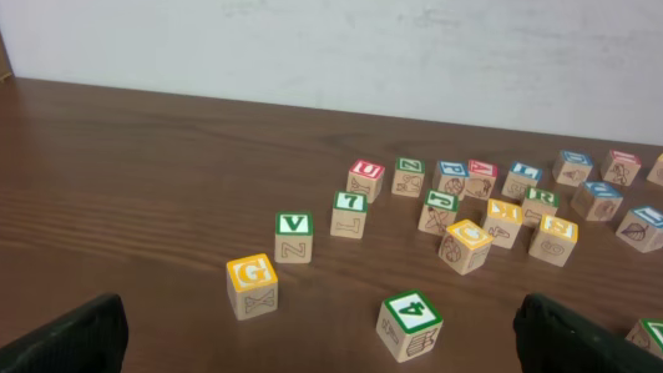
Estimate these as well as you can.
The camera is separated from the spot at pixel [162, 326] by 0.280m.
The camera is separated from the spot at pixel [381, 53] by 0.574m.
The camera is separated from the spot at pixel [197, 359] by 0.262m.
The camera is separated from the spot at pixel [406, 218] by 0.408m.
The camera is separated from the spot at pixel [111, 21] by 0.575m.
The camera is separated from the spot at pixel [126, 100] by 0.586m.
